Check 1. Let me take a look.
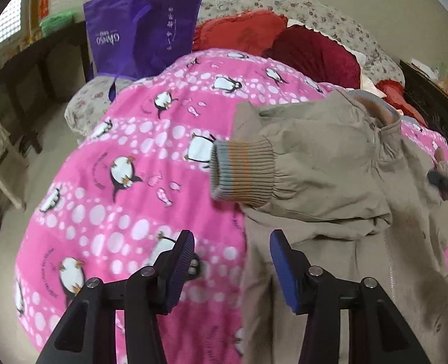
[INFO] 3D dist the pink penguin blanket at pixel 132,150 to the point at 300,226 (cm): 22
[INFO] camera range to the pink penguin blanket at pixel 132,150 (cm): 23
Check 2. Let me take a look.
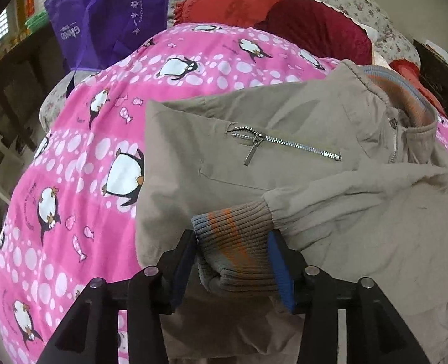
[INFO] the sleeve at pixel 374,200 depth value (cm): 12
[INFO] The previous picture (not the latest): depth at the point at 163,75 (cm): 32
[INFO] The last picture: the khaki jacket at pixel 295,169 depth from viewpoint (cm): 15
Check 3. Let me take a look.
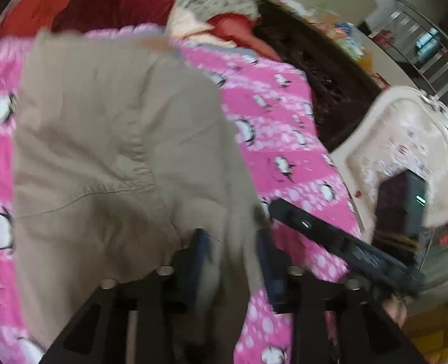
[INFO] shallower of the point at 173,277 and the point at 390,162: point at 173,277
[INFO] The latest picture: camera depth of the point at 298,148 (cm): 40
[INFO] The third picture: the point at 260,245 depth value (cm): 11
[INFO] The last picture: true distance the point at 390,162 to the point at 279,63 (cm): 49
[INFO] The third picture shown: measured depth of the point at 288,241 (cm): 30
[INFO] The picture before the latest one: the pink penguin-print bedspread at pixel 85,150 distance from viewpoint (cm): 16
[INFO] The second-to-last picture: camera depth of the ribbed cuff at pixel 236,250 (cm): 11
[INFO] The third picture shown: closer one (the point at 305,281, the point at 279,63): point at 305,281
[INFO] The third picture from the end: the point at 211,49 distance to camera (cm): 40
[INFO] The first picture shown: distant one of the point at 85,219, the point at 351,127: point at 351,127
